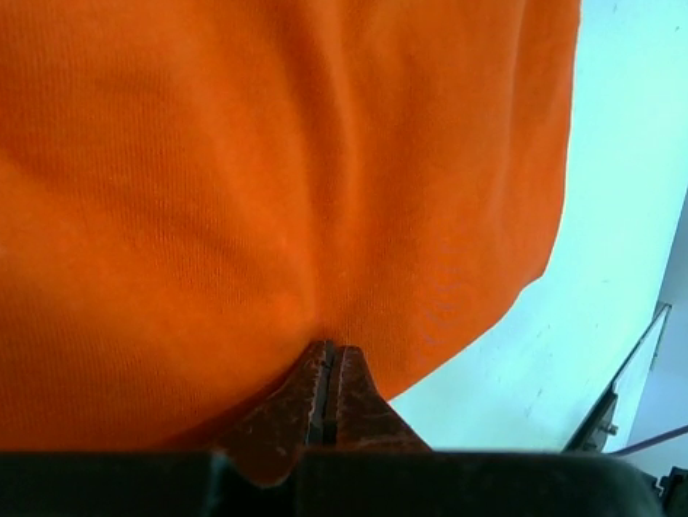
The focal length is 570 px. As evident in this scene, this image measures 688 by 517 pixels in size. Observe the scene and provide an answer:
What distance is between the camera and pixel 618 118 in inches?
12.02

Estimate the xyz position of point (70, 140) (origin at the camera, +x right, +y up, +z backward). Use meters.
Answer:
(-0.039, 0.017, -0.082)

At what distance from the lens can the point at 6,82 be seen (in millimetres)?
75

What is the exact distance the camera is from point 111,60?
82 mm

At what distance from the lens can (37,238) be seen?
3.14 inches

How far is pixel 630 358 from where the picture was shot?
0.564m

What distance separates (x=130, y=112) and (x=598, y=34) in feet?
0.740

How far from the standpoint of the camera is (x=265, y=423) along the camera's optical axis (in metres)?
0.090

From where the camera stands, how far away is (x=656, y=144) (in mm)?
392

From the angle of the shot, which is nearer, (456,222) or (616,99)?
(456,222)

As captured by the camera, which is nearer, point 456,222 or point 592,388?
point 456,222

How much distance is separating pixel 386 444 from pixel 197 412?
42mm

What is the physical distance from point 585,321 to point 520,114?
0.222 meters

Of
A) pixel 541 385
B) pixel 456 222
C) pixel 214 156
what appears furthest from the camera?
pixel 541 385

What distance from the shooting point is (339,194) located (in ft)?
0.435

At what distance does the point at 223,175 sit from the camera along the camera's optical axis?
0.101 meters

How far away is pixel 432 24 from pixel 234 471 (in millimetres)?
133

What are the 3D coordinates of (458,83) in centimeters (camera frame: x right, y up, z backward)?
(3.2, 4.8, -15.9)

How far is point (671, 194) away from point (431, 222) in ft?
1.412

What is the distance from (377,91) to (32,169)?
8.1 cm

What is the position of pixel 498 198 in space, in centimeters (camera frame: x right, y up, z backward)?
(5.2, 2.0, -19.2)

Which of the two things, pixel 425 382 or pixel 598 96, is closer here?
pixel 425 382

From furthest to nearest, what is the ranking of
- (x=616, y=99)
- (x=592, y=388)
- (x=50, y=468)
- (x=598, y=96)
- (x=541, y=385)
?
(x=592, y=388)
(x=541, y=385)
(x=616, y=99)
(x=598, y=96)
(x=50, y=468)
